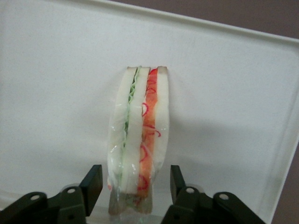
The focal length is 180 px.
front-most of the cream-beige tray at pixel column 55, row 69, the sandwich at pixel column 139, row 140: The sandwich.
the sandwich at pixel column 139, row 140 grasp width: 5.0 cm.
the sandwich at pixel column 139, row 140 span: 13.6 cm.
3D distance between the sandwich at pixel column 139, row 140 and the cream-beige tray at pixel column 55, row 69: 13.5 cm.
